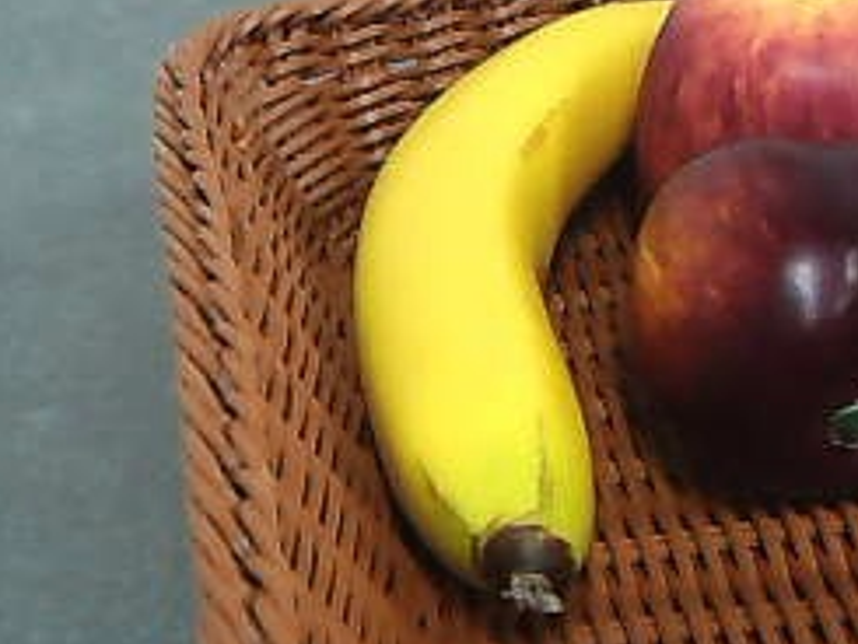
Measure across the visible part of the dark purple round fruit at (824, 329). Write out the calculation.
True size ≈ 6.3 cm
Opposite edges: (824, 145), (824, 495)
Size in the image = 495 - 145 = 350 px
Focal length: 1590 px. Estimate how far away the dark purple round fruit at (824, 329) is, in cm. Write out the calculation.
Distance from the camera = focal length × true size / size in the image = 1590 × 6.3 / 350 = 28.6 cm
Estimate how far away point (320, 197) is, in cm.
39.2
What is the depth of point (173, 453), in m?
0.35
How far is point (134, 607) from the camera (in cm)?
31.2
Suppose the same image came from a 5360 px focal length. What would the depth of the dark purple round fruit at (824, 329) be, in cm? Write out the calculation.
Distance from the camera = focal length × true size / size in the image = 5360 × 6.3 / 350 = 96.5 cm
